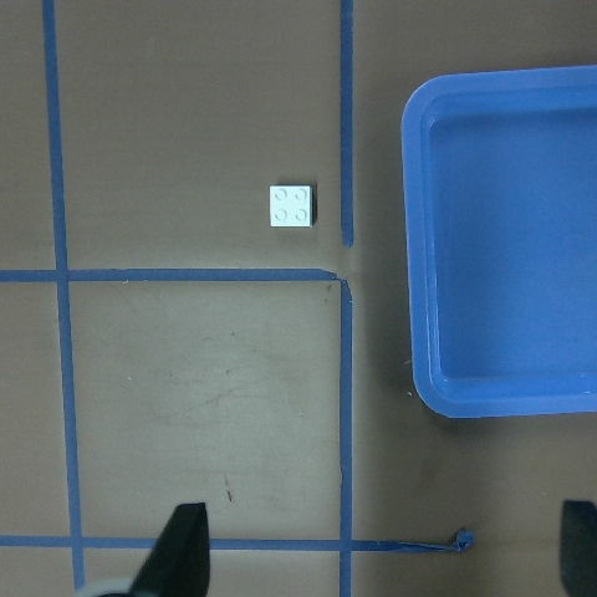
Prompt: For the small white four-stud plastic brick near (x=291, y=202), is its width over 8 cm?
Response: No.

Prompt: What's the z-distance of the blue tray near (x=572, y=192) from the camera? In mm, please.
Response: 467 mm, roughly.

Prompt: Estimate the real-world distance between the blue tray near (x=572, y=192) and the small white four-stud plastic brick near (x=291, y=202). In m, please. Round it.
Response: I get 0.23 m.

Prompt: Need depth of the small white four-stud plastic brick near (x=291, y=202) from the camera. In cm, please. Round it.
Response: That's 47 cm.

